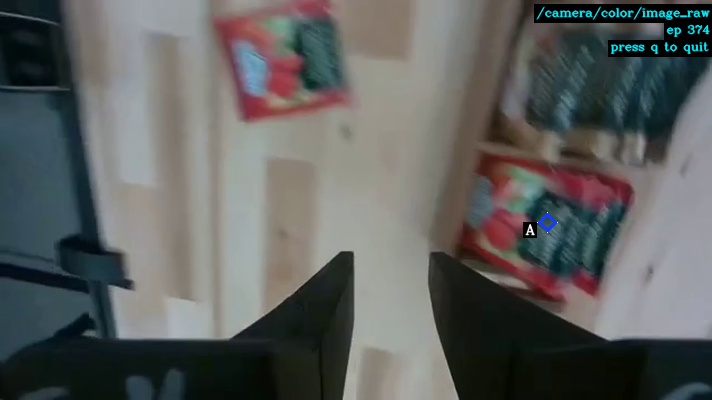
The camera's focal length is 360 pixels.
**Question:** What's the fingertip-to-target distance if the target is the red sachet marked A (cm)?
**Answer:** 12.0

